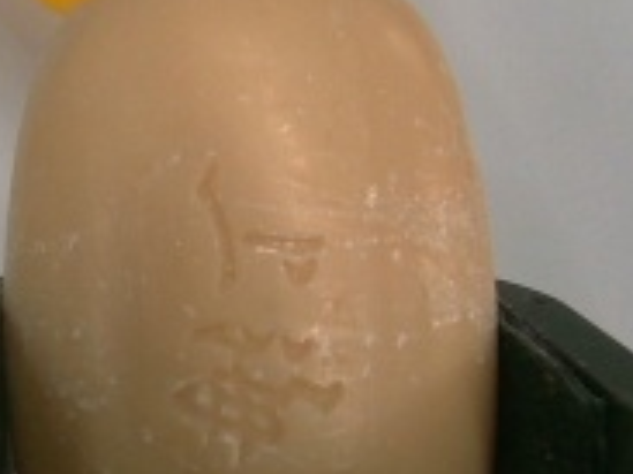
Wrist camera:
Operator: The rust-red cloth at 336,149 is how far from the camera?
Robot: I don't see a rust-red cloth.
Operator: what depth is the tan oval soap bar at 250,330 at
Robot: 7.4 centimetres
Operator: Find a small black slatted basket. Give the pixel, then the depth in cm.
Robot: I can't spot any small black slatted basket.
